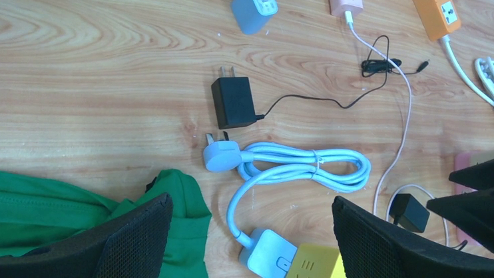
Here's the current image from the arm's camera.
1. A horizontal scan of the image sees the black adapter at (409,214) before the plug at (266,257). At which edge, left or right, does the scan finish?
left
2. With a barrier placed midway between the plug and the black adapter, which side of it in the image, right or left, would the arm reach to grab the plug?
left
